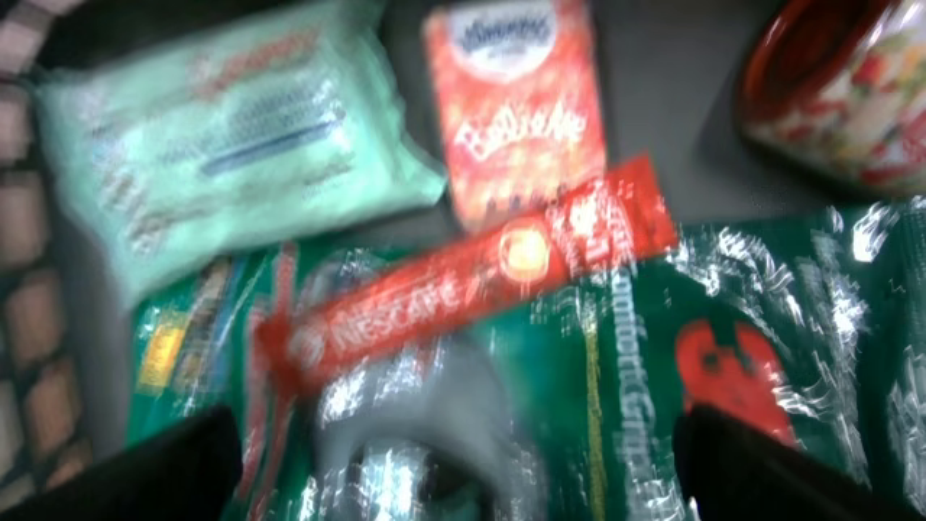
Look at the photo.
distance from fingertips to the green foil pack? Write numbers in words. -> ten centimetres
